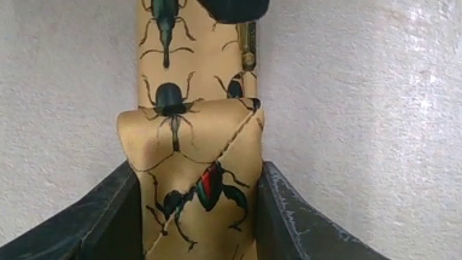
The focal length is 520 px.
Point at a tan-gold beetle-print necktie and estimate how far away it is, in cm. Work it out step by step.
Pixel: (189, 136)
Opposite edges: (122, 142), (260, 145)
Apparent span = sqrt((260 - 122)^2 + (145 - 142)^2) = 138 px
Actual span ≈ 3.3 cm
Distance from the camera = focal length * actual span / apparent span = 520 * 3.3 / 138 = 12.4 cm
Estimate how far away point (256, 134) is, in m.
0.127
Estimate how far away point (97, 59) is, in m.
0.177
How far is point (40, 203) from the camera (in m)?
0.169
